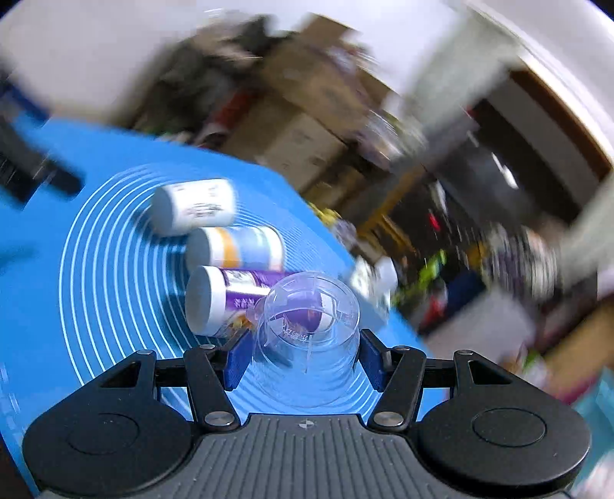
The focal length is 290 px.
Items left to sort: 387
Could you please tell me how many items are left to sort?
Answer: 387 items
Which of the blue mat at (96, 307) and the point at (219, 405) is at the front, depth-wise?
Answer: point at (219, 405)
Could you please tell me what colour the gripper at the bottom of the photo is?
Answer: The gripper is black.
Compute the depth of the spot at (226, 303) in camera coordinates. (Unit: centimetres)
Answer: 20
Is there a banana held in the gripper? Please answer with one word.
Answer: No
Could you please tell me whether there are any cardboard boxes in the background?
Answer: Yes, there are.
